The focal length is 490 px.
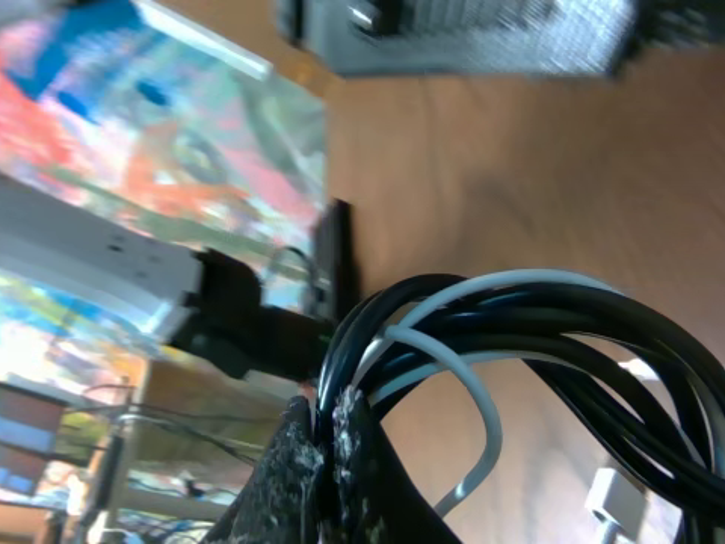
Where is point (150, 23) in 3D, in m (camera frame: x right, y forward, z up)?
(-0.350, 0.772, 0.410)

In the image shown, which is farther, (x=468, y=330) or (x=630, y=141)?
(x=630, y=141)

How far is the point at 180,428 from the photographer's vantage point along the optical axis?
1546mm

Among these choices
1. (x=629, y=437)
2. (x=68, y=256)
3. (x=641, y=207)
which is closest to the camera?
(x=629, y=437)

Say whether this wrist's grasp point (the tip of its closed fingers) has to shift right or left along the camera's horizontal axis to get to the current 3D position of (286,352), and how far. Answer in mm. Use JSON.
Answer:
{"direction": "left", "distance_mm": 58}

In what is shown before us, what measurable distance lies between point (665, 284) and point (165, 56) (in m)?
0.841

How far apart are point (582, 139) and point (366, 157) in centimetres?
32.1

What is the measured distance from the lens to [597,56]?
93 millimetres

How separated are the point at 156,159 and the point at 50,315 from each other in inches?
28.99

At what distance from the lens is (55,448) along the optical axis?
166.9cm

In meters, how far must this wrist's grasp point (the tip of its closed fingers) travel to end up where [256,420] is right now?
1.739

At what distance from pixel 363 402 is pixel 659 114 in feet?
0.882

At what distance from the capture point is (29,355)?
1.517 meters

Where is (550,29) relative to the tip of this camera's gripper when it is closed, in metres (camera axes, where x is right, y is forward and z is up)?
(0.045, 0.002, 0.081)

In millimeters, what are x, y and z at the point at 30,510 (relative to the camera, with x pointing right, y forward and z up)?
(-2019, 2789, -1453)

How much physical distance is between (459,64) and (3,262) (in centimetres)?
32.6

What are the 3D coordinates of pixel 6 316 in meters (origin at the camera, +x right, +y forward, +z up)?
(-1.066, 1.366, -0.134)

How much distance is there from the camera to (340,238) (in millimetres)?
550

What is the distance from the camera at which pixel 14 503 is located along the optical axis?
8.946 ft

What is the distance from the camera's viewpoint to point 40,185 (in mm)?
1001

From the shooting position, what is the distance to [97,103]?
2.857 ft

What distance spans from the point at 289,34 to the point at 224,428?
165.2 centimetres

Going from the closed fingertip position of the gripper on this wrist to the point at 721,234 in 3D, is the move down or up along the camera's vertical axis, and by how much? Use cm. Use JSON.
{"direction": "up", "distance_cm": 5.1}

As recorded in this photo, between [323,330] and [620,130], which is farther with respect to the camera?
[323,330]

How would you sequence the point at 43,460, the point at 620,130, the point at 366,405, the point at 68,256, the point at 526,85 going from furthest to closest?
1. the point at 43,460
2. the point at 526,85
3. the point at 68,256
4. the point at 620,130
5. the point at 366,405

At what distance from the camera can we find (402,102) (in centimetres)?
56.7

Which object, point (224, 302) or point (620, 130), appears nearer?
point (620, 130)
